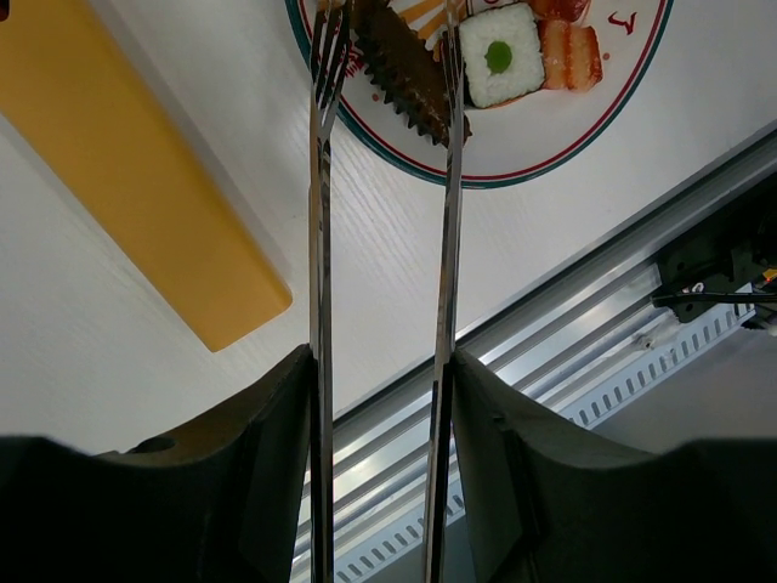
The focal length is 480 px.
hand lateral shift for the food @ (500, 39) - Right: 2.1 inches.
